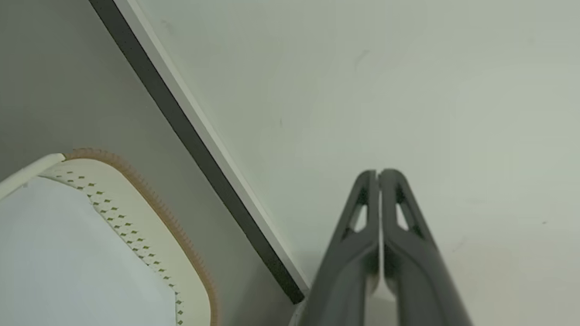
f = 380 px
Give the depth of the spot at <140, 214> relative to the camera.
About 48.8 centimetres.
Can you tell how far the spot at <5, 51> is from the camera?
Around 51.4 centimetres.
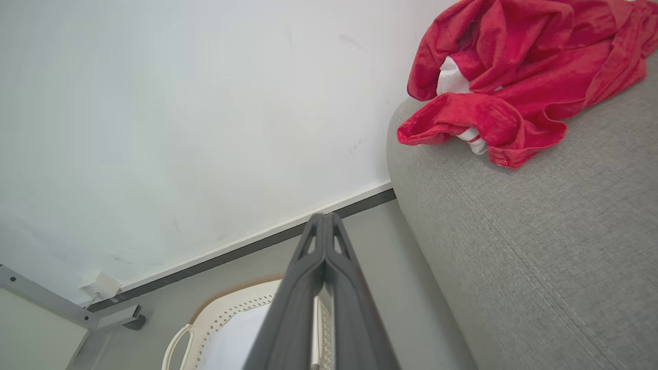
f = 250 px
Give the depth of the spot at <180, 45> relative to the camera.
About 46.1 centimetres.
Can you tell how far the spot at <407, 72> is from the camera?
Around 52.2 centimetres.
